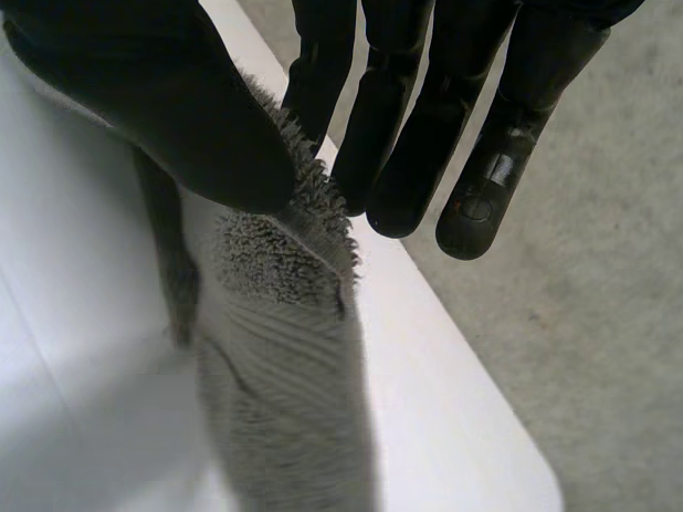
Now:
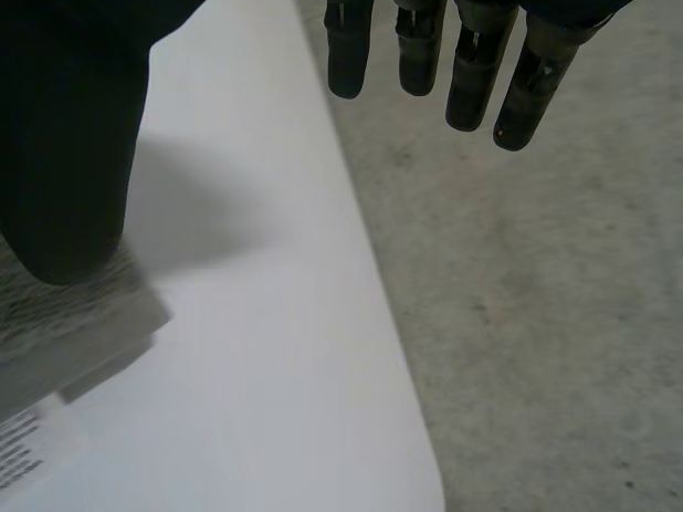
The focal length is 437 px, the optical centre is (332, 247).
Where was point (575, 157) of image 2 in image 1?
[567, 182]
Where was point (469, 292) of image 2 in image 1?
[521, 306]
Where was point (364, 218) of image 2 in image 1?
[421, 270]
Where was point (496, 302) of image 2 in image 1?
[545, 309]
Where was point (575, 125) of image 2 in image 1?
[558, 158]
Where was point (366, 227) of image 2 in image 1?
[425, 276]
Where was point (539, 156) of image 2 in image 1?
[539, 188]
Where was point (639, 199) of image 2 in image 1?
[630, 199]
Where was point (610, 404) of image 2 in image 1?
[673, 371]
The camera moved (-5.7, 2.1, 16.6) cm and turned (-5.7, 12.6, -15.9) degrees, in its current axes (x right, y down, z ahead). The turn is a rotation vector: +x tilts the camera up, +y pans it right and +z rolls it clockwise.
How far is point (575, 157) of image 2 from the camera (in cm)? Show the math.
Match in image 1: (567, 182)
Lens distortion: small
Without the rotation = (567, 182) rotated by (5.7, -12.6, 15.9) degrees = (471, 195)
Parallax in x = 471 - 575 = -104 px
Pixels from centre = 471 - 332 = 139 px
Depth = (focal length × move right - pixels from centre × move ahead) / parallax = (437 × (-5.7) - 139 × 16.6) / (-104) = (-2490.9 - 2307.4) / (-104) = -4798.3 / (-104) = 46.1 cm
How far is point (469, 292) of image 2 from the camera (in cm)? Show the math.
Match in image 1: (521, 306)
Lens distortion: small
Without the rotation = (521, 306) rotated by (5.7, -12.6, 15.9) degrees = (399, 293)
Parallax in x = 399 - 469 = -70 px
Pixels from centre = 399 - 332 = 67 px
Depth = (focal length × move right - pixels from centre × move ahead) / parallax = (437 × (-5.7) - 67 × 16.6) / (-70) = (-2490.9 - 1112.2) / (-70) = -3603.1 / (-70) = 51.5 cm
